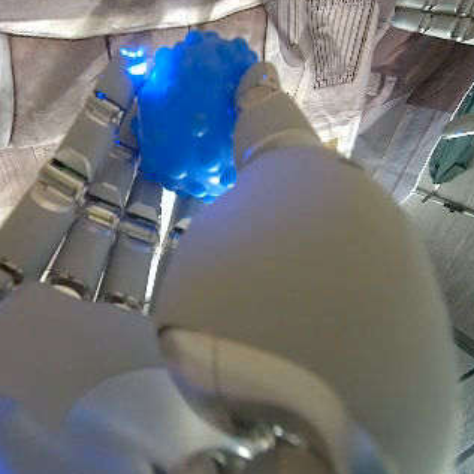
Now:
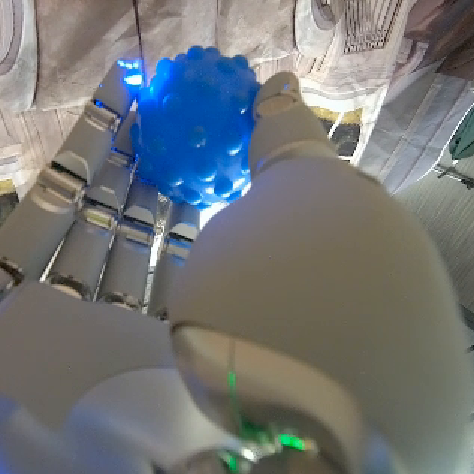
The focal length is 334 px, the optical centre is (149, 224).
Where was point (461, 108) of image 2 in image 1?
[433, 136]
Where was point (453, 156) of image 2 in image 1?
[435, 180]
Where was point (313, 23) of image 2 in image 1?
[282, 61]
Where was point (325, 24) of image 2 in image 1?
[294, 62]
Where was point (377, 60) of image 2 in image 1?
[348, 93]
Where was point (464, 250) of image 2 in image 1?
[453, 273]
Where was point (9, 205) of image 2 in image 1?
out of view
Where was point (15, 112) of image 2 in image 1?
out of view
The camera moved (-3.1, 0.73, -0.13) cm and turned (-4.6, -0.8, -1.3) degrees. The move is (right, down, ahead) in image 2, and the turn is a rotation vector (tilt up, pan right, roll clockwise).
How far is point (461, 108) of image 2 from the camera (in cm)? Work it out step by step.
Match in image 1: (433, 136)
Lens distortion: small, but non-square pixels can throw off triangulation
Depth by eye: about 88.5 cm
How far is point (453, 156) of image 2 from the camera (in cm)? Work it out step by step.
Match in image 1: (435, 180)
Lens distortion: small, but non-square pixels can throw off triangulation
Depth by eye: about 164.0 cm
